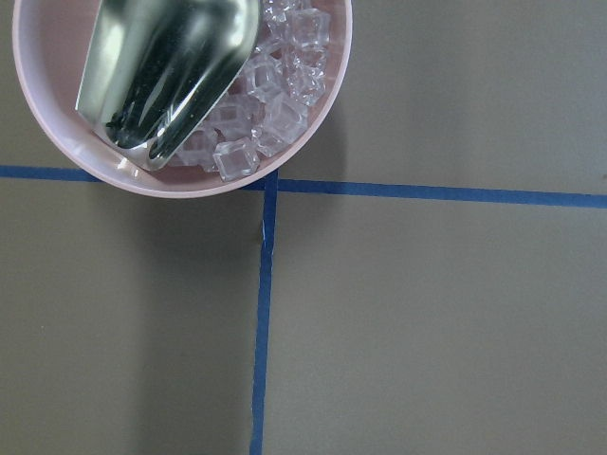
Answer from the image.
Distance of pixel (31,35) from camera < 49 cm? Yes or no?
Answer: yes
What distance separates pixel (375,303) from the camera?
Answer: 34.5 cm
Between pixel (156,154) and pixel (381,373), which is at greater depth?
Answer: pixel (381,373)
